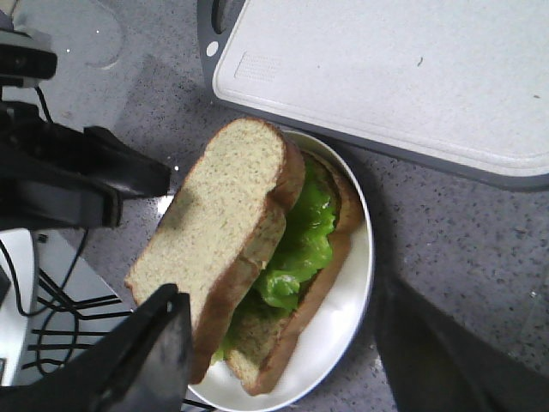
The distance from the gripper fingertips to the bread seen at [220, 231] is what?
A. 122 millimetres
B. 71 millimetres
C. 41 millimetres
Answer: A. 122 millimetres
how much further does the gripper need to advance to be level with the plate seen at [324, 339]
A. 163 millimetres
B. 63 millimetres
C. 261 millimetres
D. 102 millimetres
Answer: D. 102 millimetres
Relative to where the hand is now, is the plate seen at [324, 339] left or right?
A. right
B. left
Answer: A. right
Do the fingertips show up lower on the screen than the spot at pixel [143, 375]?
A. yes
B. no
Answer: B. no
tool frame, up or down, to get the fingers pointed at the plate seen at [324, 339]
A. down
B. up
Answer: A. down
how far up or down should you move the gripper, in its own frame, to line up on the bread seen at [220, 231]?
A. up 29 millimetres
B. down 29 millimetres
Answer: B. down 29 millimetres
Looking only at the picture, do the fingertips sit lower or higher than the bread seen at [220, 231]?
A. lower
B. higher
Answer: A. lower
